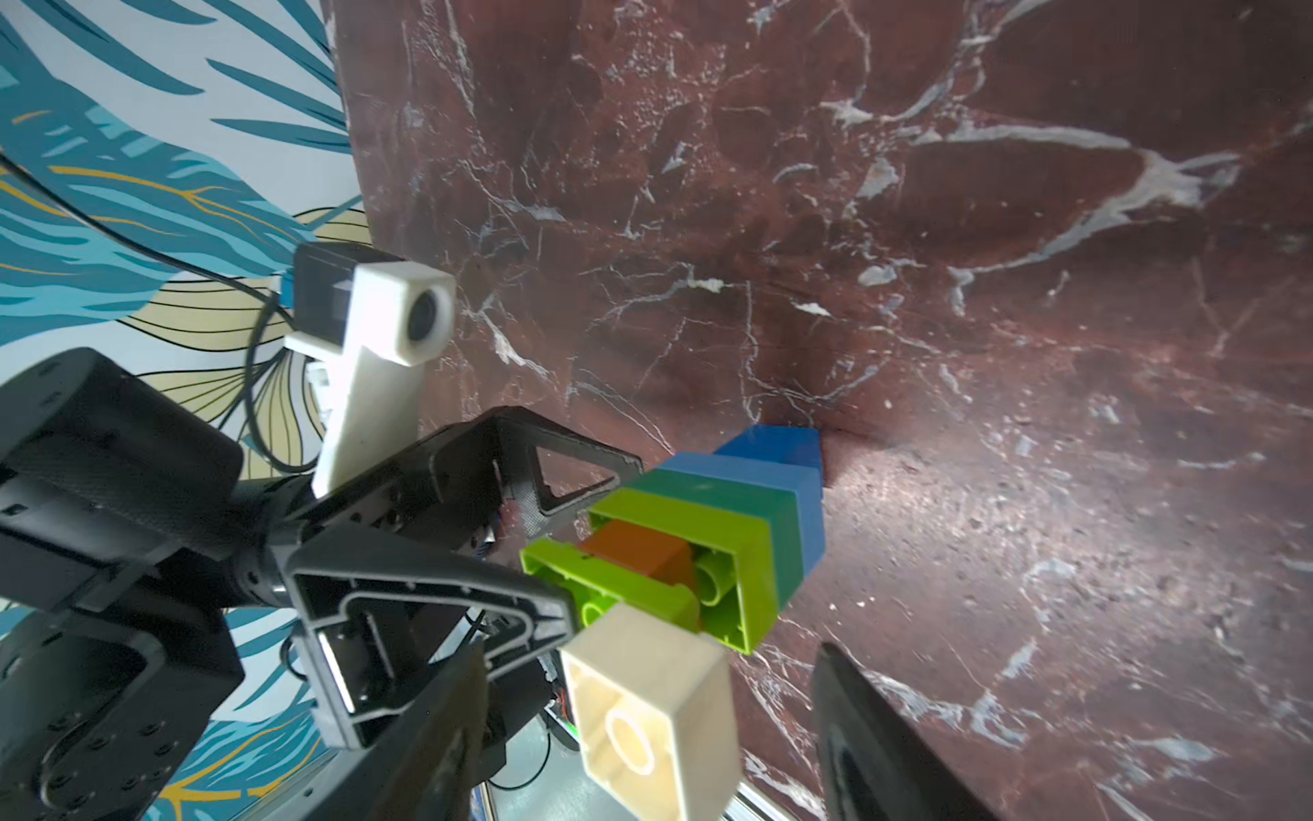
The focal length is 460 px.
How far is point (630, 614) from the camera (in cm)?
11.4
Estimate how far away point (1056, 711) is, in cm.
17.6
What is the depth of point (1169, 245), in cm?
12.6
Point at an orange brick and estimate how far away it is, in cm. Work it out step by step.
Position in the image: (645, 551)
Opposite edges: (593, 534), (693, 567)
Size in the image = √((693 - 593)² + (567 - 534)²) = 105 px
Actual size ≈ 3.3 cm
Depth = focal length · actual size / size in the image = 460 · 3.3 / 105 = 14.5 cm
